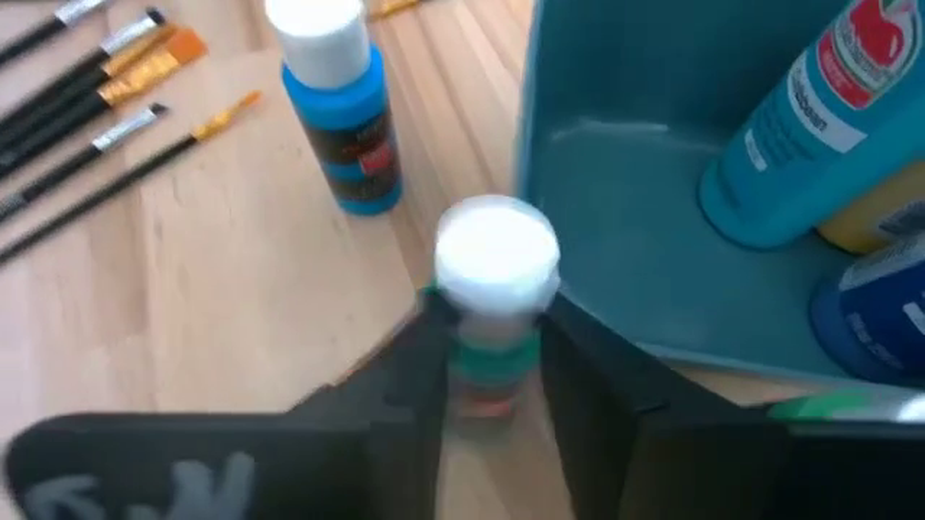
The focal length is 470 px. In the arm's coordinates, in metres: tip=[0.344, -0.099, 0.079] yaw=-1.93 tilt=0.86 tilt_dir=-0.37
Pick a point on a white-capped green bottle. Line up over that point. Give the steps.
White-capped green bottle: at (489, 312)
Going straight down, the gripper lands at: (504, 341)
Error right in the picture ≈ -0.005 m
Error up in the picture ≈ 0.001 m
Picture right, in the arm's axes = (cos(yaw), sin(yaw)) = (cos(-1.93), sin(-1.93)) = (-0.352, -0.936)
Picture up, in the arm's axes = (-sin(yaw), cos(yaw)) = (0.936, -0.352)
Move = error right × picture right + error up × picture up = -0.005 × (-0.352, -0.936) + 0.001 × (0.936, -0.352) = (0.003, 0.004) m
Target = tip + move = (0.344, -0.099) + (0.003, 0.004) = (0.347, -0.095) m
Distance to move = √(0.003² + 0.004²) = 0.005 m
Lined up before the move (within 0.02 m)? 0.005 < 0.02, so yes
